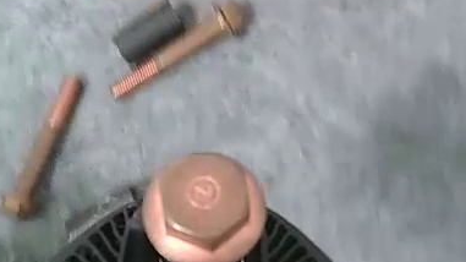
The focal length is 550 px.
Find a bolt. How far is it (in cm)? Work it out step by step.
Location: (18, 203)
Edges: (13, 215), (81, 79)
Size in the image = sqrt((81 - 13)**2 + (215 - 79)**2) = 152 px
Real size ~ 7.4 cm
Distance from the camera = focal length * real size / size in the image = 550 * 7.4 / 152 = 26.8 cm
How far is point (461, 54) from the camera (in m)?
0.248
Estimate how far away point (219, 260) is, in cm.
10.5
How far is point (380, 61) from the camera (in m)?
0.255
